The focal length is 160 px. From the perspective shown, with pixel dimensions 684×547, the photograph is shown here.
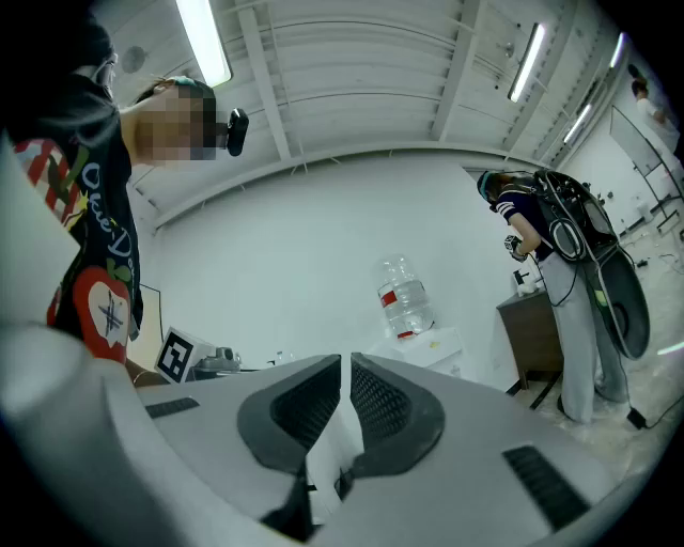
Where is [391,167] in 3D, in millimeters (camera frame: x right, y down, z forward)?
(522, -1137, 1514)

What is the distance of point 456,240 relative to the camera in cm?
115.3

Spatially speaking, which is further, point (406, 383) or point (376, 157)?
point (376, 157)

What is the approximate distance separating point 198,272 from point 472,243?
7.950ft

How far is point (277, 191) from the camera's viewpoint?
4.775 feet

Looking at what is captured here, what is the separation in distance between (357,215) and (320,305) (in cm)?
77.3

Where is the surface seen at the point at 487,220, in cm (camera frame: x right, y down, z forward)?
(140.8, -51.0, 121.9)

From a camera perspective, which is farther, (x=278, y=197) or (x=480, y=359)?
(x=278, y=197)

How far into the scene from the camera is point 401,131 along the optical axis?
1466 millimetres

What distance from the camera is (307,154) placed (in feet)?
4.576

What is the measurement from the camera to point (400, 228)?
1212 millimetres

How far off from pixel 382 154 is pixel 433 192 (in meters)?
0.785

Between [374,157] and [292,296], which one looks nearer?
[292,296]

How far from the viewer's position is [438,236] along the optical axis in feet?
3.849

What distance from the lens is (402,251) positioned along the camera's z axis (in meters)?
1.138

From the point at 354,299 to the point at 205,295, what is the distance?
120.8 centimetres

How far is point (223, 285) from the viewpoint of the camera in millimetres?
1114

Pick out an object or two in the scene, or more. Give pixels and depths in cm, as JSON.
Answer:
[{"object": "dispenser", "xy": [422, 347], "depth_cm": 61.0}]
